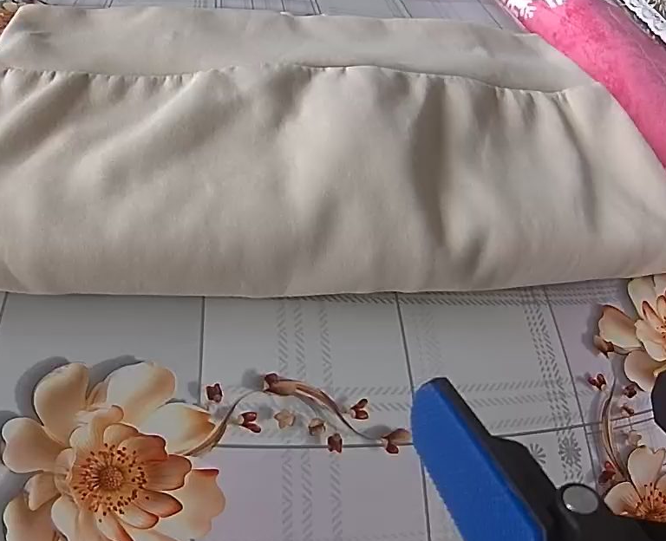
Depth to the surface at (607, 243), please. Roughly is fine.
30 centimetres

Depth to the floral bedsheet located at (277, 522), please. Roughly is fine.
20 centimetres

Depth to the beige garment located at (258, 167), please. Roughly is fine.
26 centimetres

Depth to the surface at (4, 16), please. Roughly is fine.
38 centimetres

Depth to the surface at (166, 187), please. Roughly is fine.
25 centimetres

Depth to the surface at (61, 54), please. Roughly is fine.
30 centimetres

